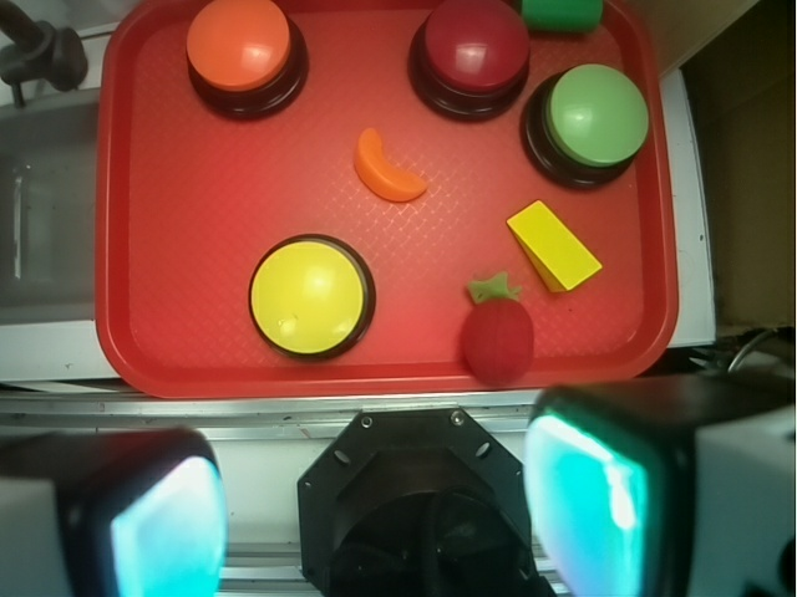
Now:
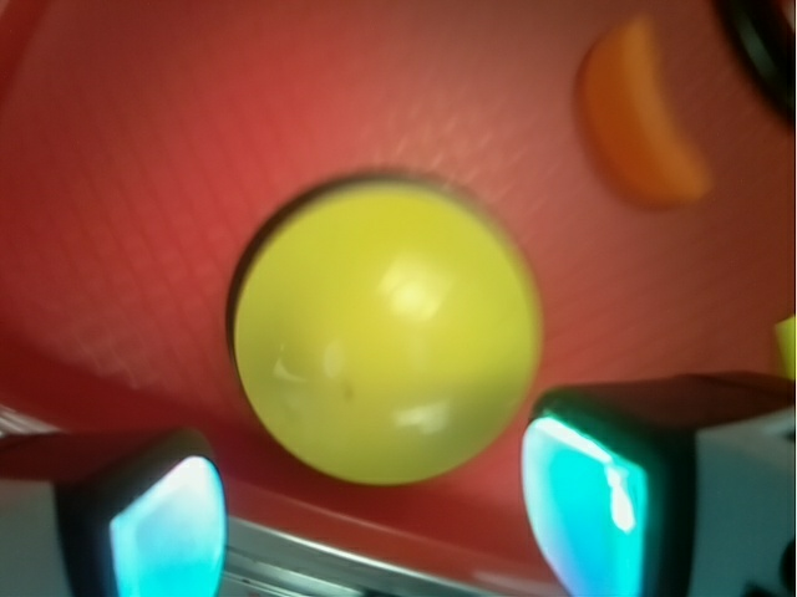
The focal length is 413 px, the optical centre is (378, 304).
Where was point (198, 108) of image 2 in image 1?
[212, 245]
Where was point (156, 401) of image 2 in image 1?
[237, 367]
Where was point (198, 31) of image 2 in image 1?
[200, 215]
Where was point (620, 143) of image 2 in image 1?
[377, 187]
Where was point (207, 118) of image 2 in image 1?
[216, 247]
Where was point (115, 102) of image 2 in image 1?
[178, 255]
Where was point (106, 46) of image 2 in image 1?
[165, 235]
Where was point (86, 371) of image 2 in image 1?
[204, 366]
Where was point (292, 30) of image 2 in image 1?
[235, 200]
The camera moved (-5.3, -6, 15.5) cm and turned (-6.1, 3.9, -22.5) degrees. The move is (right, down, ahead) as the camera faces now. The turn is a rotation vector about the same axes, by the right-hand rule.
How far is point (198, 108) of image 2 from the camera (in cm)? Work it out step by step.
Same point in image 1: (212, 245)
Lens distortion: small
Corrected for the turn = (212, 245) rotated by (6.1, -3.9, 22.5) degrees = (220, 129)
Shift in x = 220 − 198 = 22 px
Pixels from centre = 220 − 378 = -158 px
Depth = (focal length × move right − pixels from centre × move ahead) ÷ shift = (413 × (-5.3) − (-158) × 15.5) ÷ 22 = (-2188.9 − (-2449)) ÷ 22 = 260.1 ÷ 22 = 11.8 cm
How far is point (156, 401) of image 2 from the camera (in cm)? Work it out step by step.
Same point in image 1: (237, 367)
Lens distortion: small
Corrected for the turn = (237, 367) rotated by (6.1, -3.9, 22.5) degrees = (201, 259)
Shift in y = 259 − 401 = -142 px
Pixels from centre = 259 − 304 = -45 px
Depth = (focal length × move down − pixels from centre × move ahead) ÷ shift = (413 × (-6) − (-45) × 15.5) ÷ (-142) = (-2478 − (-697.5)) ÷ (-142) = -1780.5 ÷ (-142) = 12.5 cm
